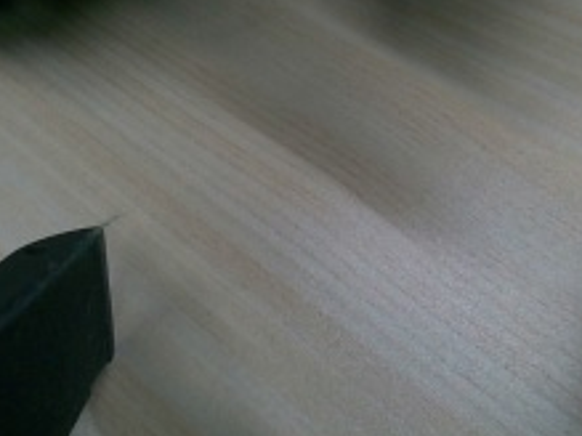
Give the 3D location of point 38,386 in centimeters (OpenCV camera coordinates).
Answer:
(-2.8, 1.9, 6.7)

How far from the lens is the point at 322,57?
12.8cm

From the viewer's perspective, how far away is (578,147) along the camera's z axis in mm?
114

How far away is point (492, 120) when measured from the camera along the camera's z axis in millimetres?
118

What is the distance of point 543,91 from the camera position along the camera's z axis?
12.1cm

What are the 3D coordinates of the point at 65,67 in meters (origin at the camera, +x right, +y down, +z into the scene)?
(-0.050, -0.033, 0.130)

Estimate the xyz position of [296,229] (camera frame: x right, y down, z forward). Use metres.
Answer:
(0.001, 0.002, 0.109)

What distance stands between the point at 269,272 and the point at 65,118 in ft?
0.185

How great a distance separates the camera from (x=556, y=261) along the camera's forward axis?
0.104m

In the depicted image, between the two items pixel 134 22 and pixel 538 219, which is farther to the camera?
pixel 134 22

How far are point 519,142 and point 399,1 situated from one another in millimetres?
45

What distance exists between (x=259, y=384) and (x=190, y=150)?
0.049 meters

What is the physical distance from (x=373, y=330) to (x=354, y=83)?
0.177 ft

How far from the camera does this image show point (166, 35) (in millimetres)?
133

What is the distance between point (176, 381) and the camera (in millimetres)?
98

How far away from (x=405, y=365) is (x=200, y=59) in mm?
78

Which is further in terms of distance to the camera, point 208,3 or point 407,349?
point 208,3

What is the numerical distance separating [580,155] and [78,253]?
0.095m

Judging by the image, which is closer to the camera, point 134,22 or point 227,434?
point 227,434

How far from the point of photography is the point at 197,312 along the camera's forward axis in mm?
103

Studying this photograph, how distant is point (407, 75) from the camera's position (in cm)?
12.4
